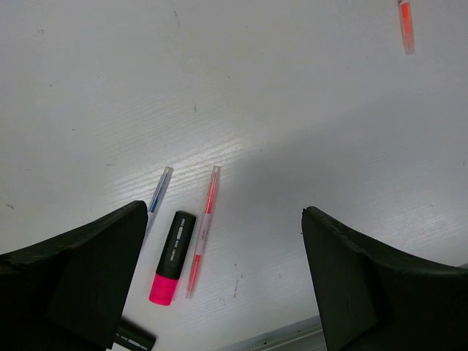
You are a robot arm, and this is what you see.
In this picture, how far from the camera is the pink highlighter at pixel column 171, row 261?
The distance from the camera to the pink highlighter at pixel column 171, row 261 is 31.5 centimetres.
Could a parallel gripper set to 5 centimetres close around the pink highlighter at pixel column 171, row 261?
Yes.
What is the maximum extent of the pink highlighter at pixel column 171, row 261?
At full length, the pink highlighter at pixel column 171, row 261 measures close to 10.6 centimetres.
